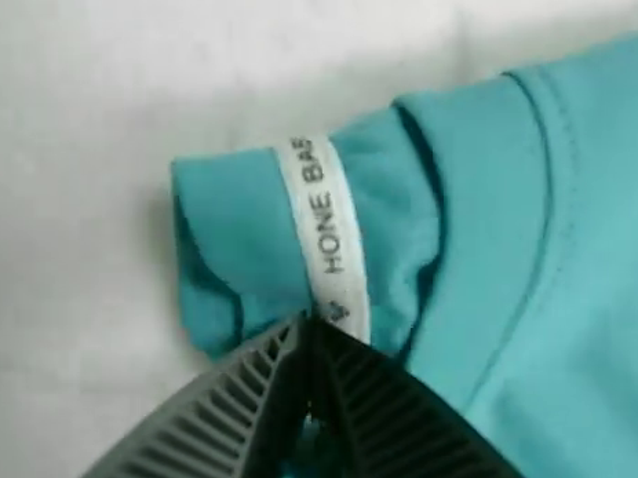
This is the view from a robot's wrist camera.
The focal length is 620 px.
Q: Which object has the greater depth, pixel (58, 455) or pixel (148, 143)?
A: Pixel (58, 455)
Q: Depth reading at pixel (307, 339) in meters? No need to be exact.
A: 0.12 m
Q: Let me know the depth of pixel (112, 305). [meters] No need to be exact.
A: 0.14 m
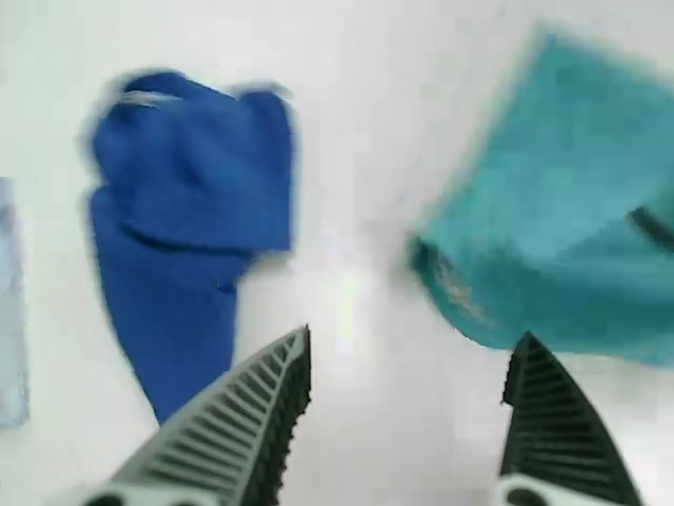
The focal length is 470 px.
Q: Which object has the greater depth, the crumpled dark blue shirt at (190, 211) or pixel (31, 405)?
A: Pixel (31, 405)
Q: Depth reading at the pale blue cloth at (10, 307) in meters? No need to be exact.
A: 0.39 m
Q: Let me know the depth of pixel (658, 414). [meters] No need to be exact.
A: 0.25 m
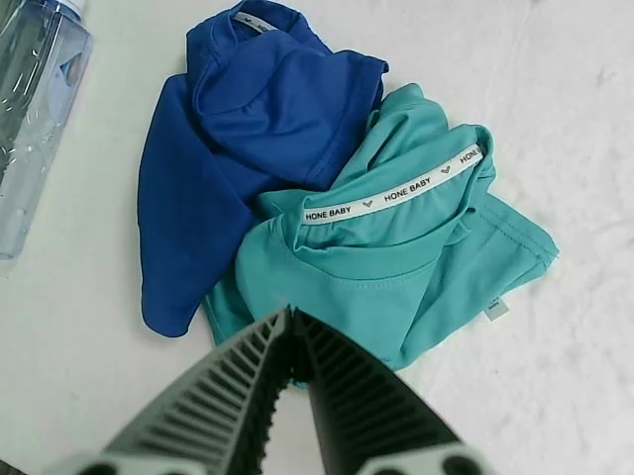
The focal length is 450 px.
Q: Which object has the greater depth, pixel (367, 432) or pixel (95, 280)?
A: Pixel (95, 280)
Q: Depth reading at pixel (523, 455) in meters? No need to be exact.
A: 0.27 m
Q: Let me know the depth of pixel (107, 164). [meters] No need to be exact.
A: 0.38 m
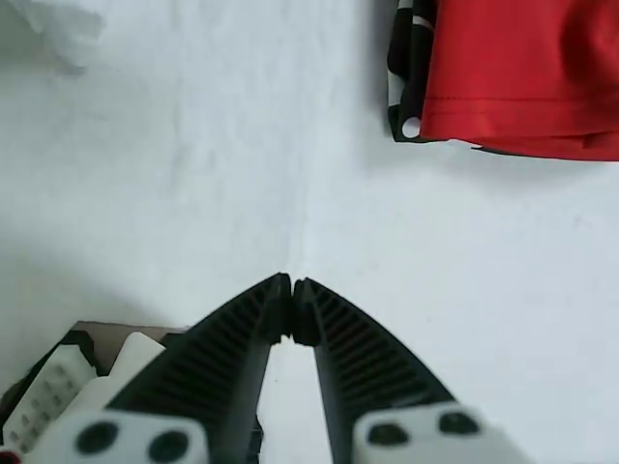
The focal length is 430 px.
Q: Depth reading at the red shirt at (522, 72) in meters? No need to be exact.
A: 0.20 m
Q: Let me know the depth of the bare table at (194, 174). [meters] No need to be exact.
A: 0.22 m
